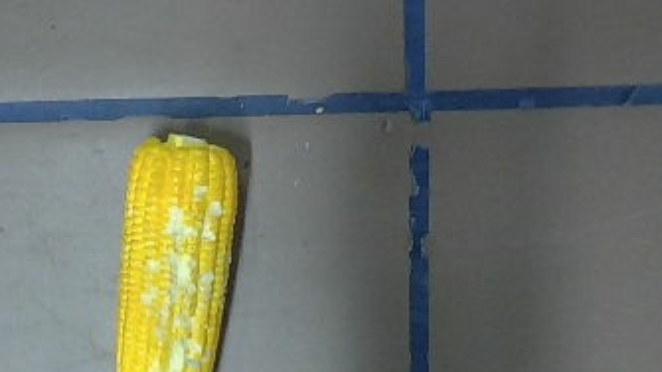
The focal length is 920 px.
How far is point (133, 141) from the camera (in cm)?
44.6
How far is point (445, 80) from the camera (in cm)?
43.9
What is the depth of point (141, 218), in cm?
41.7
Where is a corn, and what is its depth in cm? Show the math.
Location: (184, 183)
Edges: (120, 316), (220, 327)
Size in the image = sqrt((220 - 120)**2 + (327 - 316)**2) = 101 px
True size ~ 4.7 cm
Distance from the camera = focal length * true size / size in the image = 920 * 4.7 / 101 = 42.8 cm
